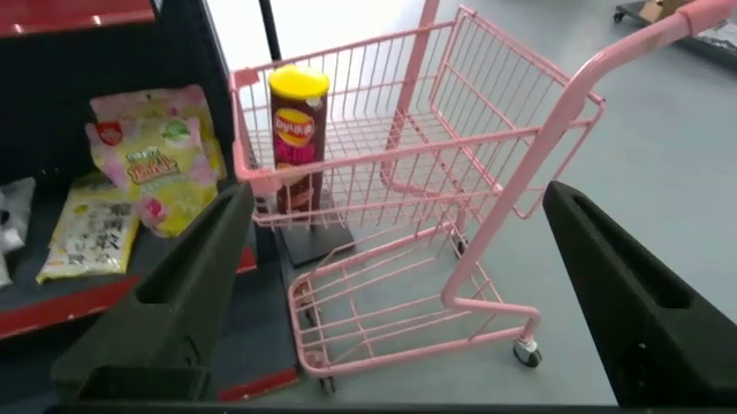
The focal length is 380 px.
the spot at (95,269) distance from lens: 60.0 centimetres.
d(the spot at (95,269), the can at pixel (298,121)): 44.1 centimetres.
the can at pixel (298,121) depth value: 42.8 centimetres.
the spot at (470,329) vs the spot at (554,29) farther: The spot at (554,29).
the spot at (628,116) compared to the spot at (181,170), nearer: The spot at (181,170).
